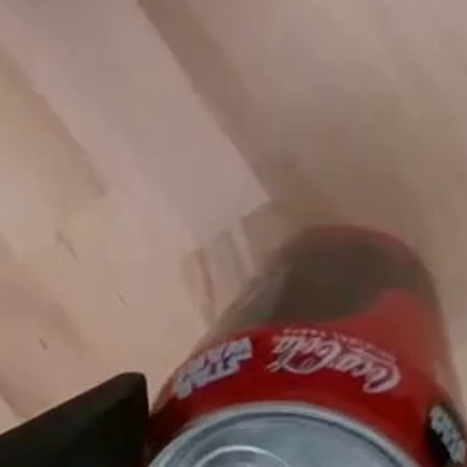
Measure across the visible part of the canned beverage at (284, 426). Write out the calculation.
True span ≈ 5.3 cm
Opposite edges: (149, 426), (464, 426)
Span in the image = 464 − 149 = 315 px
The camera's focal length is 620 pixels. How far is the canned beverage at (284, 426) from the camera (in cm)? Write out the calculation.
Depth = focal length × true span ÷ span in the image = 620 × 5.3 ÷ 315 = 10.4 cm
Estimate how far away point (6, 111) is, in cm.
21.2
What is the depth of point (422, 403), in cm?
9.9
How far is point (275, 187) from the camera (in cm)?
20.7
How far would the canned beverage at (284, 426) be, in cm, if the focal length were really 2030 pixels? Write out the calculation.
Depth = focal length × true span ÷ span in the image = 2030 × 5.3 ÷ 315 = 34.2 cm
